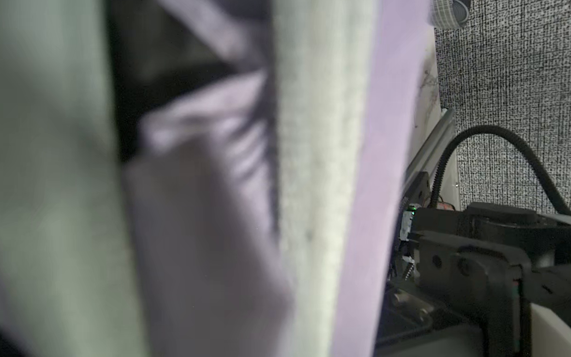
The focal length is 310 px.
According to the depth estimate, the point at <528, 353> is 13.7 cm from the camera.
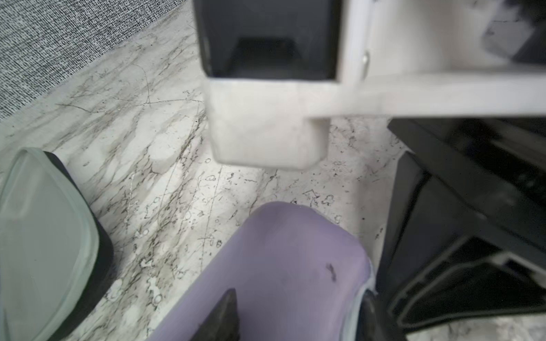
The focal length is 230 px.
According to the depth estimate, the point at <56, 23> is 46.7 cm from the camera.
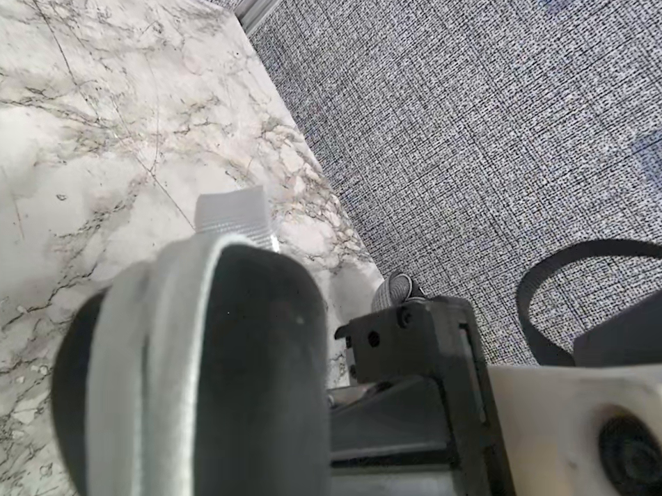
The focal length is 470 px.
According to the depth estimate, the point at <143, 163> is 38.8 cm from the camera.
